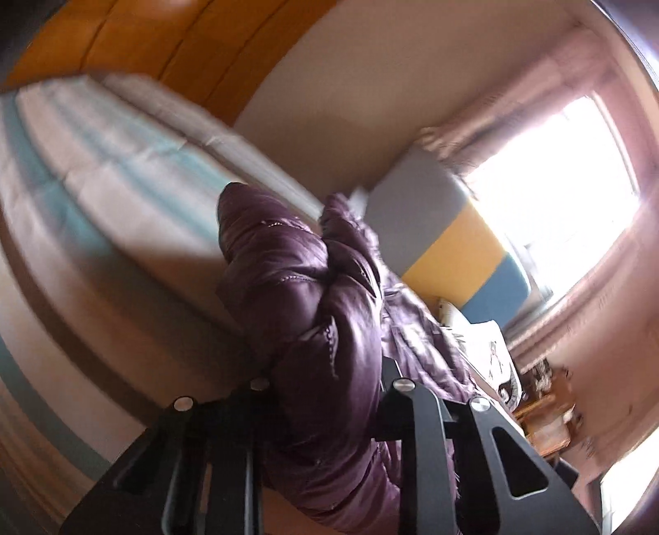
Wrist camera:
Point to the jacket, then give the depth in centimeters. column 313, row 312, 8.6 cm
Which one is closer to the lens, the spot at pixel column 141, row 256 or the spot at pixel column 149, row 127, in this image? The spot at pixel column 141, row 256 is closest.
